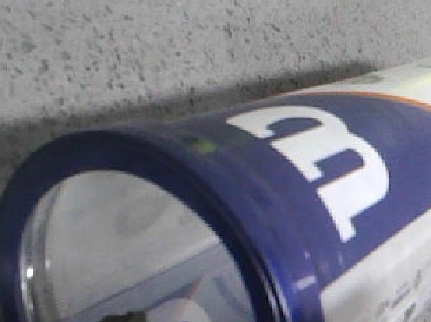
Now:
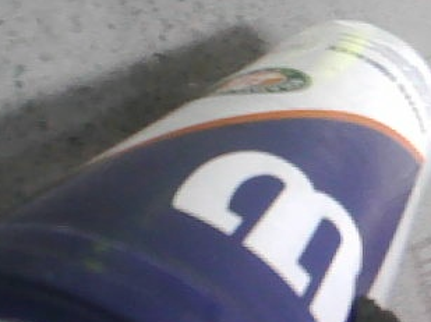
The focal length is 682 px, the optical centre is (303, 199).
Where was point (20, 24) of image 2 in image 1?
[191, 55]
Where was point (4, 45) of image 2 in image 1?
[181, 71]
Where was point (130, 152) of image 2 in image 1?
hidden
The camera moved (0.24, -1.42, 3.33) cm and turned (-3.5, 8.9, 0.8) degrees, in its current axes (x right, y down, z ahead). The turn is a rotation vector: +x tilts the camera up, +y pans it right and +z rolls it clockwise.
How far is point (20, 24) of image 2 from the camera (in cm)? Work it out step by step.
In image 1: (191, 55)
Lens distortion: small
Without the rotation = (191, 55) rotated by (3.5, -8.9, -0.8) degrees = (73, 7)
Parallax in x = 73 − 20 = 53 px
Pixels from centre = 73 − 303 = -230 px
Depth = (focal length × move right − pixels from centre × move ahead) ÷ parallax = (682 × 0.24 − (-230) × 3.33) ÷ 53 = (163.68 − (-765.9)) ÷ 53 = 929.58 ÷ 53 = 17.5 cm
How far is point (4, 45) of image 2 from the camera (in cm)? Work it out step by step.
In image 1: (181, 71)
Lens distortion: small
Without the rotation = (181, 71) rotated by (3.5, -8.9, -0.8) degrees = (63, 23)
Parallax in x = 63 − 4 = 59 px
Pixels from centre = 63 − 303 = -240 px
Depth = (focal length × move right − pixels from centre × move ahead) ÷ parallax = (682 × 0.24 − (-240) × 3.33) ÷ 59 = (163.68 − (-799.2)) ÷ 59 = 962.88 ÷ 59 = 16.3 cm
